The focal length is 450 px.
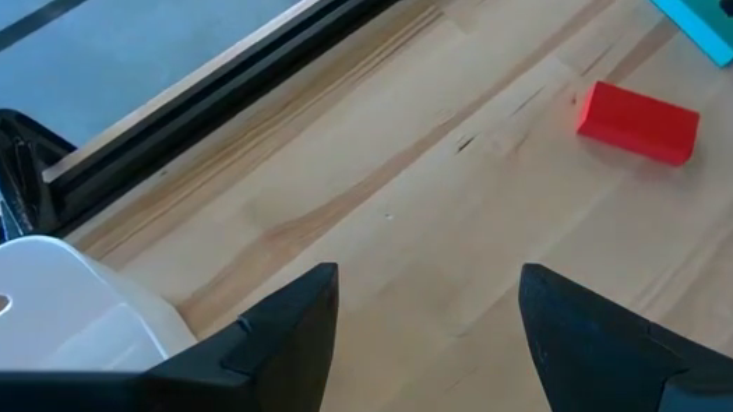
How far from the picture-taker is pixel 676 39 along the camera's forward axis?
0.278 meters

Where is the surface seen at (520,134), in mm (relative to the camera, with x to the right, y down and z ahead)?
(91, -42, 263)

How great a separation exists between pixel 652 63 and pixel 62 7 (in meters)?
1.776

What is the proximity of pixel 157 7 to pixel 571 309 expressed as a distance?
170.2cm

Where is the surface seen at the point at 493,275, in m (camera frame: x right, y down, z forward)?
(0.068, 0.037, 0.236)

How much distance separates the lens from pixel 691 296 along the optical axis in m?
0.223

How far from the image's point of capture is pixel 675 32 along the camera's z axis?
11.04 inches

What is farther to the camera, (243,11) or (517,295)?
(243,11)

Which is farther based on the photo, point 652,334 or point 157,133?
point 157,133

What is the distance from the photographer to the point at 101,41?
4.757 ft

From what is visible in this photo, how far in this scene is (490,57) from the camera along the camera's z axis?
283 millimetres

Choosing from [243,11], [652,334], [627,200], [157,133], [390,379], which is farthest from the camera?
[243,11]

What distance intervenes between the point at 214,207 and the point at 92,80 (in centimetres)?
140.6

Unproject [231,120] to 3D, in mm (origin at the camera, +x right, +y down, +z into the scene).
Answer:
(-82, -52, 282)

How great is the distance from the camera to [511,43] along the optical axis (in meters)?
0.286

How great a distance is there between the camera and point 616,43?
0.280 m

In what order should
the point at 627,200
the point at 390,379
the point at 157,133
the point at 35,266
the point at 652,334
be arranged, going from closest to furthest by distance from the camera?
1. the point at 652,334
2. the point at 35,266
3. the point at 390,379
4. the point at 627,200
5. the point at 157,133

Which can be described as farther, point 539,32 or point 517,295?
point 539,32

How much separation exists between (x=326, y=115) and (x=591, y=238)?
0.553ft

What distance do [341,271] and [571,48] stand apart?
0.203 m

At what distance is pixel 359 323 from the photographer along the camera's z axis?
0.233 metres

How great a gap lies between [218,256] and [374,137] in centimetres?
11.1

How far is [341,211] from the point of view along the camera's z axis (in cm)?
25.4
